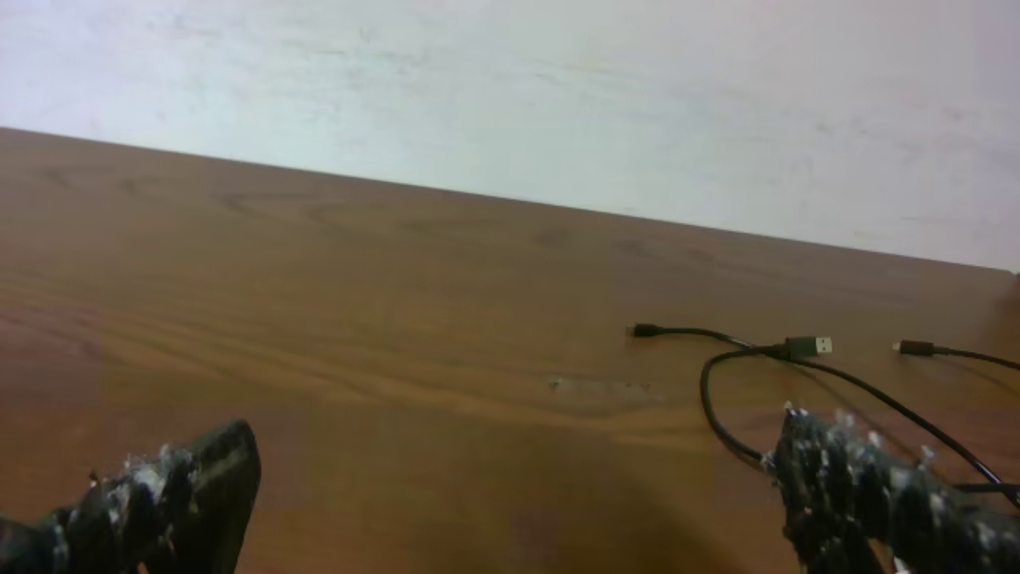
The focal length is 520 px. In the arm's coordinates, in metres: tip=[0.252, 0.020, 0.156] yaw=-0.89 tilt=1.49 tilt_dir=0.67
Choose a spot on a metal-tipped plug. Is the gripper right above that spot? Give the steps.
Metal-tipped plug: at (808, 345)
Where the gripper would land: below the picture
Offset right in the picture ≈ 0.252 m
Offset up in the picture ≈ 0.268 m
Picture right, in the arm's axes = (cos(yaw), sin(yaw)) = (cos(-0.89), sin(-0.89)) = (0.629, -0.777)
Picture up, in the arm's axes = (-sin(yaw), cos(yaw)) = (0.777, 0.629)
Move = offset right × picture right + offset up × picture up = 0.252 × (0.629, -0.777) + 0.268 × (0.777, 0.629) = (0.367, -0.027) m
Goal = tip + move = (0.252, 0.020) + (0.367, -0.027) = (0.619, -0.007) m
Length of the move = √(0.367² + (-0.027)²) = 0.368 m
Lined up (within 0.02 m)? 0.368 ≥ 0.02, so no
